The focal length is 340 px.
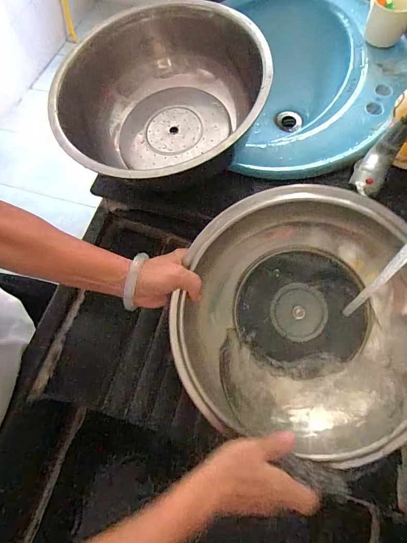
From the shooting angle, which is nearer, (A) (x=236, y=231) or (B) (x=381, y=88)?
(A) (x=236, y=231)

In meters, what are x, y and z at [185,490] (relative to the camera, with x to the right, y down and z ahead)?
(-0.016, 0.203, 0.365)

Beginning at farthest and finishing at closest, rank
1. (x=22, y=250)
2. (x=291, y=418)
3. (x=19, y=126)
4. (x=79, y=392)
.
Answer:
1. (x=19, y=126)
2. (x=79, y=392)
3. (x=291, y=418)
4. (x=22, y=250)

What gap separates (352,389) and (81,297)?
1.289 feet

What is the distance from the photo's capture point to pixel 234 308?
1.477 ft

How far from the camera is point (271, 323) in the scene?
45.5 cm

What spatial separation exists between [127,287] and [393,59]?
639 mm

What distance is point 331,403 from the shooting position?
0.422m

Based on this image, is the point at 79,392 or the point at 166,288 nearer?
the point at 166,288

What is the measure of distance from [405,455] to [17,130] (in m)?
2.005

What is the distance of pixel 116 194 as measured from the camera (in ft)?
1.796

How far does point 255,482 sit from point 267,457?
2.5cm

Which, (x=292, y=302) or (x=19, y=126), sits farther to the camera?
(x=19, y=126)

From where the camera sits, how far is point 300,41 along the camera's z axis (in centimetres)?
68.2

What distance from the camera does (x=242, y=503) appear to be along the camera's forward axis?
14.16 inches

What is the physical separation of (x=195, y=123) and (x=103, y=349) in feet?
1.278

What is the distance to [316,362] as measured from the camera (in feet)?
1.454

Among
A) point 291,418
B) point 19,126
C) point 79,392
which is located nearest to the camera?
point 291,418

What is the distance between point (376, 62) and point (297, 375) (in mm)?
587

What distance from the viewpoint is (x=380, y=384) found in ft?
1.364

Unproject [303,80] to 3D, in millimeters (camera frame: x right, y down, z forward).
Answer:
(233, -444, 708)

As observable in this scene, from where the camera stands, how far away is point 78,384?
0.524 meters

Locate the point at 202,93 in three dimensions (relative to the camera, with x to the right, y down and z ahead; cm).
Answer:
(-0.1, -31.8, 55.3)
